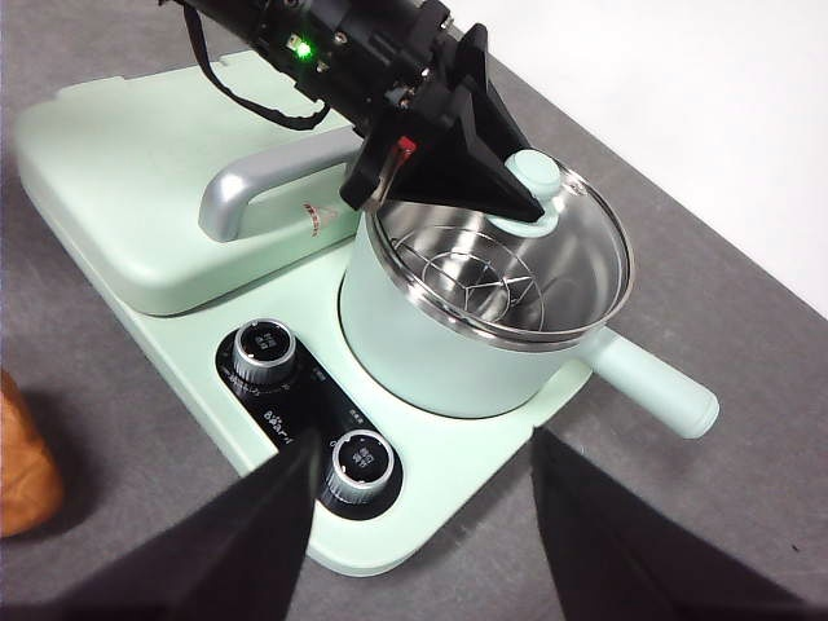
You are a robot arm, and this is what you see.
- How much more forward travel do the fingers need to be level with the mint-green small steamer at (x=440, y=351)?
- Around 170 millimetres forward.
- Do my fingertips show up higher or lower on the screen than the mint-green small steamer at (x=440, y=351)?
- In the picture, the fingertips appear lower than the mint-green small steamer at (x=440, y=351).
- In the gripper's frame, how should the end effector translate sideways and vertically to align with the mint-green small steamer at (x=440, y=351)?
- Shift 8 millimetres to the right and 58 millimetres down.
